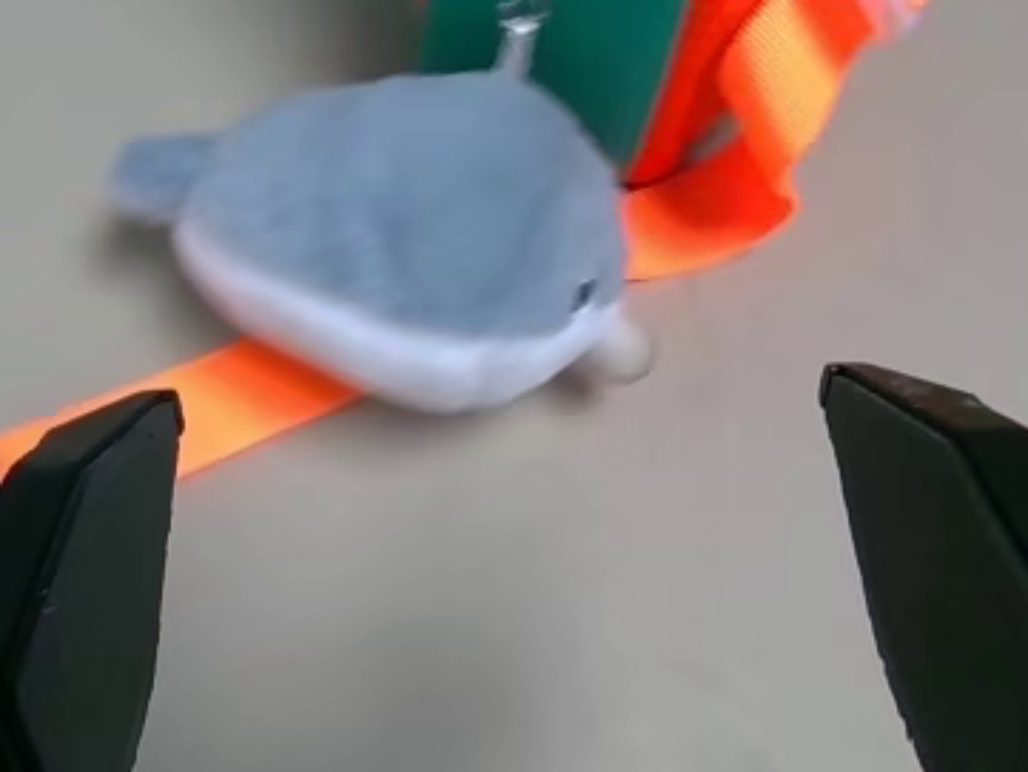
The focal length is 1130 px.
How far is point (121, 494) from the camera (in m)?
0.104
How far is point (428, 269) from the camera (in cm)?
20.8
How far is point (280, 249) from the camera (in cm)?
21.3
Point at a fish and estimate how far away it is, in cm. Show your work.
Location: (405, 229)
Edges: (220, 313), (612, 184)
Apparent size = √((612 − 220)² + (313 − 184)²) = 413 px
Actual size ≈ 8.0 cm
Distance = focal length × actual size / apparent size = 1130 × 8.0 / 413 = 21.9 cm
